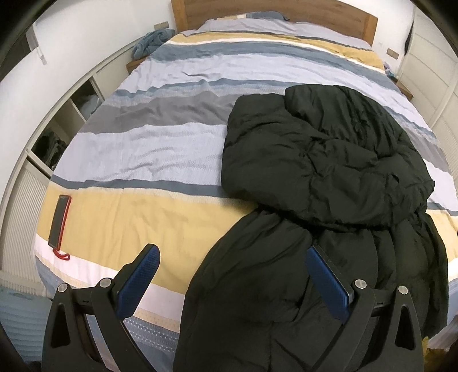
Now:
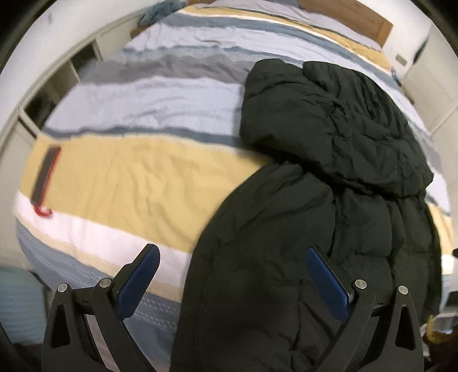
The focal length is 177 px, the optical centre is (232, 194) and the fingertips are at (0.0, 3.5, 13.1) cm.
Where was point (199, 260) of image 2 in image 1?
[189, 303]
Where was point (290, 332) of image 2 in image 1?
[262, 362]
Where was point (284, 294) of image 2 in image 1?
[255, 332]
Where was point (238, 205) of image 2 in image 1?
[216, 260]
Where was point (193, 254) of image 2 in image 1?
[186, 296]
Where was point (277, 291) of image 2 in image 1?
[250, 329]
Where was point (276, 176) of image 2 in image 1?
[252, 229]
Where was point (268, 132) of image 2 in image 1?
[241, 187]
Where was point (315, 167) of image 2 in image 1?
[291, 215]
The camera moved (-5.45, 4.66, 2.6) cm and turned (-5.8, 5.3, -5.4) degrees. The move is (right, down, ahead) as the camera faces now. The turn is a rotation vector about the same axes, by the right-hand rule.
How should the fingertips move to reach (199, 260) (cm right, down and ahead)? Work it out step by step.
Same point in image 1: (189, 303)
Lens distortion: too large to triangulate
Depth: about 19.4 cm
Right of the camera: about -3.8 cm
Down from the camera: about 7.7 cm
Offset = (right, down, depth) - fingertips = (-3.8, 7.7, 19.4) - (0.0, 3.5, 13.1) = (-3.8, 4.2, 6.3) cm
Between the fingers? no
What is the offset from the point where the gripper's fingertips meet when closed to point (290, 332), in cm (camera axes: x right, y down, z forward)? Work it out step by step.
Same point in image 1: (262, 362)
Lens distortion: too large to triangulate
Depth: about 12.8 cm
Right of the camera: about 5.8 cm
Down from the camera: about 13.6 cm
Offset = (right, down, depth) - fingertips = (5.8, 13.6, 12.8) - (0.0, 3.5, 13.1) = (5.8, 10.1, -0.3) cm
Between the fingers? no
